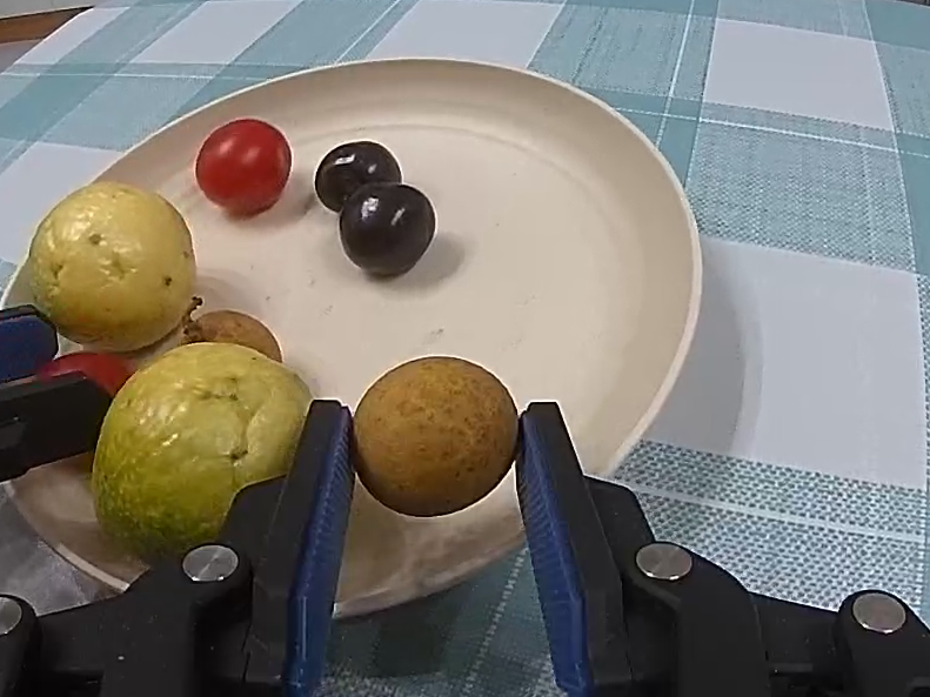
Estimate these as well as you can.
In reality, the brown fruit is 0.026 metres wide.
The brown fruit lies at roughly 0.110 metres from the camera.
